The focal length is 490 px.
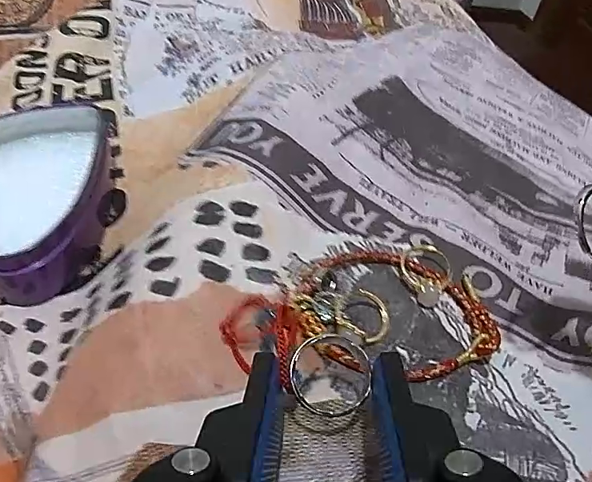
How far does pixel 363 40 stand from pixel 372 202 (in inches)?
8.24

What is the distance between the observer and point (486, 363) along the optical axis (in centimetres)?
14.7

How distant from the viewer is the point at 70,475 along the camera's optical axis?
119mm

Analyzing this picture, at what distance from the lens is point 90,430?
12.8 cm

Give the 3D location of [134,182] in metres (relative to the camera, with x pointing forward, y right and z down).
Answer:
(0.243, -0.083, -0.030)

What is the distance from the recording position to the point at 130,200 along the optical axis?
9.24 inches

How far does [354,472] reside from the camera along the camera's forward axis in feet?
0.388

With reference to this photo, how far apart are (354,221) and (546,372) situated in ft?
0.313

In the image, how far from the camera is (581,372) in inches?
5.51

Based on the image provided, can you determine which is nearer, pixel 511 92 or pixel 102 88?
pixel 102 88

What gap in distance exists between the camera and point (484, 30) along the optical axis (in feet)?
6.063

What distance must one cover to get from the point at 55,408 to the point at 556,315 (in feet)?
0.593

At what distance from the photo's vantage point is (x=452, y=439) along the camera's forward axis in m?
0.087

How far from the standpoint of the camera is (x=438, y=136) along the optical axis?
0.880ft

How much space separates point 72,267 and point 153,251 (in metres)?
0.053

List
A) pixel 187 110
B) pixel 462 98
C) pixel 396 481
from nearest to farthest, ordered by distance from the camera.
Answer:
1. pixel 396 481
2. pixel 187 110
3. pixel 462 98

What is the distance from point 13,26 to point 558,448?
55.2cm

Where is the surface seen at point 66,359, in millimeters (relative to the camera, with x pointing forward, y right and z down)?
(170, -89, 45)

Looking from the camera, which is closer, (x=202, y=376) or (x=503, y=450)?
(x=503, y=450)

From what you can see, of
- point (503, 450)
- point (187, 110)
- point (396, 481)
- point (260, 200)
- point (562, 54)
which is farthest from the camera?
point (562, 54)

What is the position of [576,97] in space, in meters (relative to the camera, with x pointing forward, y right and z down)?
(1.731, 1.147, -0.600)

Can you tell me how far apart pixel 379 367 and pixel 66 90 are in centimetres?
26.8
